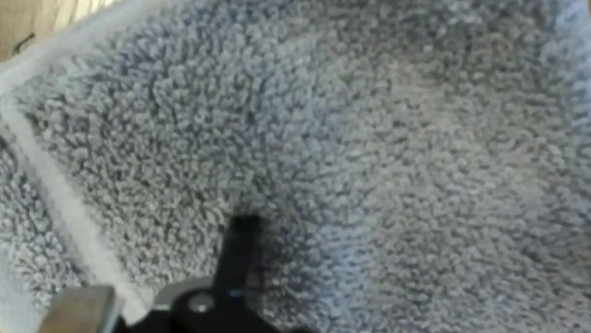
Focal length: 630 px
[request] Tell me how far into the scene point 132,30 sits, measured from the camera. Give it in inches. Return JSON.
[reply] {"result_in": 6}
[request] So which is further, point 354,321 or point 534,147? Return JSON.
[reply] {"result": "point 354,321"}
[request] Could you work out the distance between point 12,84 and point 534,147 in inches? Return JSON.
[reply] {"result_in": 5}
